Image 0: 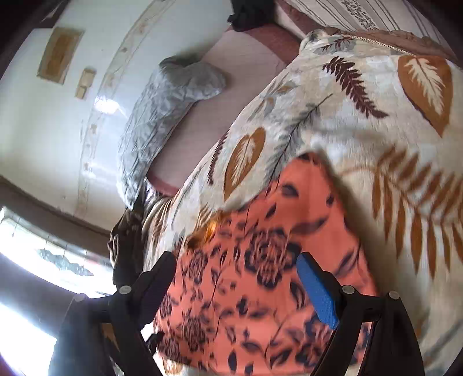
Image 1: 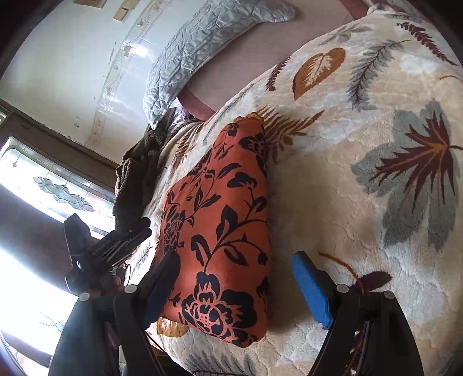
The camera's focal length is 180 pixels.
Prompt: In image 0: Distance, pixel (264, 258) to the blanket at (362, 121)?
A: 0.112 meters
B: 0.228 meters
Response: B

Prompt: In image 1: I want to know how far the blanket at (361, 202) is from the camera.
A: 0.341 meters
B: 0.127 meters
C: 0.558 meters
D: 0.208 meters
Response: B

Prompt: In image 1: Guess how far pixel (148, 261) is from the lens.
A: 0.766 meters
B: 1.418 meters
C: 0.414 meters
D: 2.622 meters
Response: C

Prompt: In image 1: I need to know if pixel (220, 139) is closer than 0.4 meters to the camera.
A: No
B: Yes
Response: B

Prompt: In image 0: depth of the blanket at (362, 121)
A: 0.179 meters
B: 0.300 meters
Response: A

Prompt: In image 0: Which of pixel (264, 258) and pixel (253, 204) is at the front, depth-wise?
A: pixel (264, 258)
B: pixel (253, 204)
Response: A

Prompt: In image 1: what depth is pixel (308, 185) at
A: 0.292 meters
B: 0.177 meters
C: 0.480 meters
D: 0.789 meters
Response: B

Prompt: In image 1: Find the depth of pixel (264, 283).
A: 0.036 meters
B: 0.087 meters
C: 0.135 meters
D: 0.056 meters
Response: C

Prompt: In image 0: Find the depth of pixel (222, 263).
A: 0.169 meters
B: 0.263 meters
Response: B

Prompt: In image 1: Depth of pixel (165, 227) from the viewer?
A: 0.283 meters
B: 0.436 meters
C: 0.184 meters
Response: A

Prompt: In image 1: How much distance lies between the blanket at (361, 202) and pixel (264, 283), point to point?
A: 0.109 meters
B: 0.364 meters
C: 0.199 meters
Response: A

